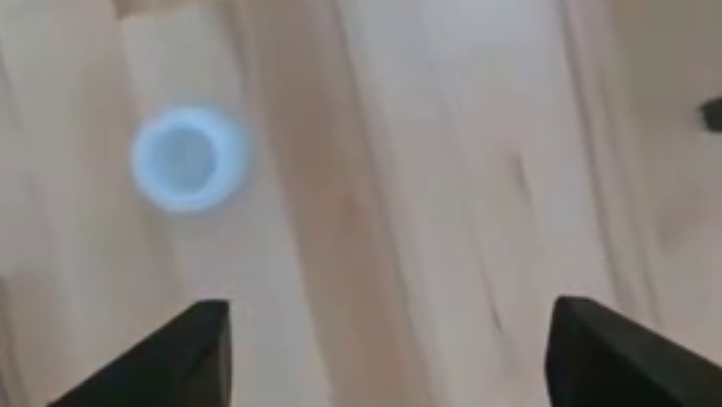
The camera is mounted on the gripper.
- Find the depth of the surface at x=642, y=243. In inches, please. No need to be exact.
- 13 inches.
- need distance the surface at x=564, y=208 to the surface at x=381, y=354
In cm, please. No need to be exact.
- Around 9 centimeters.
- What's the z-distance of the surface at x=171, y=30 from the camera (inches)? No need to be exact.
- The camera is 12 inches from the surface at x=171, y=30.
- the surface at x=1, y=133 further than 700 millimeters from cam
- No
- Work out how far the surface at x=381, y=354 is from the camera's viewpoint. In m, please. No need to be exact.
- It's roughly 0.33 meters from the lens.
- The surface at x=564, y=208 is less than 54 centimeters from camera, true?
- Yes
